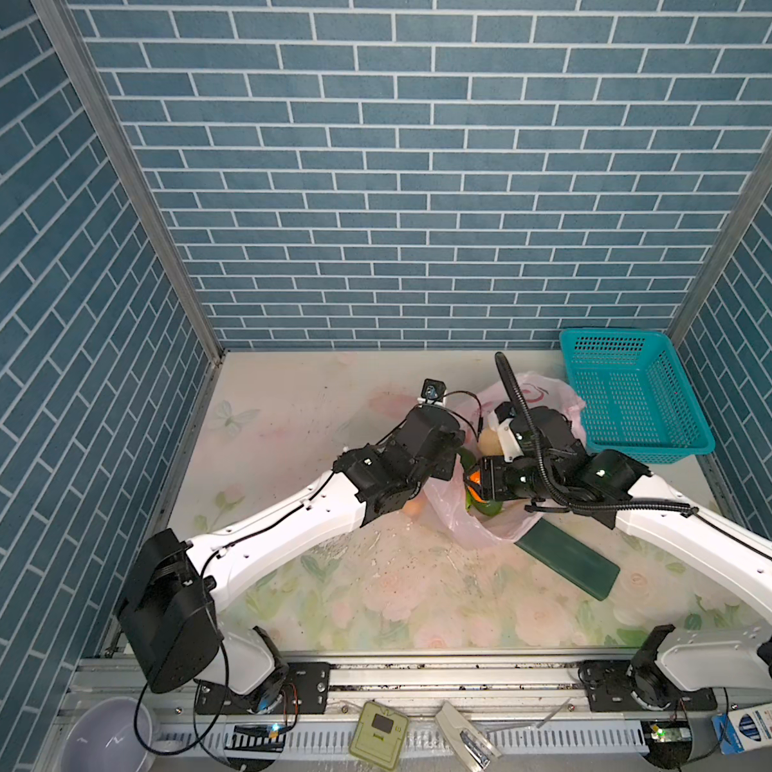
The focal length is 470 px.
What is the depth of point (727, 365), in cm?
104.9
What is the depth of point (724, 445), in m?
1.06
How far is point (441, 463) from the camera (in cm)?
71.3
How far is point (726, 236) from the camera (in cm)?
100.4
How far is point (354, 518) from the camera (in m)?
0.53
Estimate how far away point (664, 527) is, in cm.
50.3
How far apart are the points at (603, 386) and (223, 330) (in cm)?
98.3
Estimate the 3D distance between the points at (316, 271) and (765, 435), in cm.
100.0
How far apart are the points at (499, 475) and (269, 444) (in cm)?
58.7
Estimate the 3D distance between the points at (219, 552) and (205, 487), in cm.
60.4
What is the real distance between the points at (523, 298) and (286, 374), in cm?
62.4
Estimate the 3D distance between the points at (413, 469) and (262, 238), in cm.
69.6
